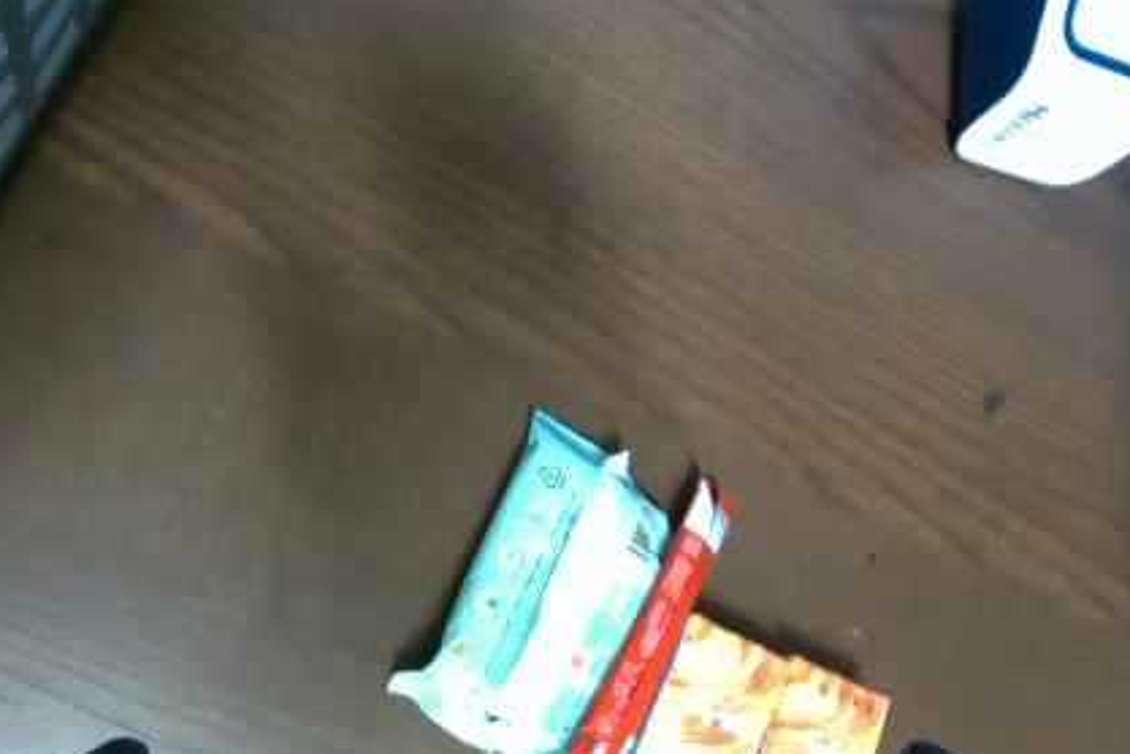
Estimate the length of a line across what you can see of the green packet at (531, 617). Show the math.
Real span ≈ 12.9 cm
Endpoints: (464, 742), (620, 453)
Apparent span = √((620 - 464)² + (742 - 453)²) = 328 px
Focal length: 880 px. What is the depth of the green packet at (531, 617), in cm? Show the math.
Depth = focal length × real span / apparent span = 880 × 12.9 / 328 = 34.6 cm
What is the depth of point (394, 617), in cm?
33.9
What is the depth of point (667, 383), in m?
0.39
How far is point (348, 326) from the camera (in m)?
0.34
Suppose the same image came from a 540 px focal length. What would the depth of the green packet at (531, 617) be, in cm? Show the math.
Depth = focal length × real span / apparent span = 540 × 12.9 / 328 = 21.2 cm
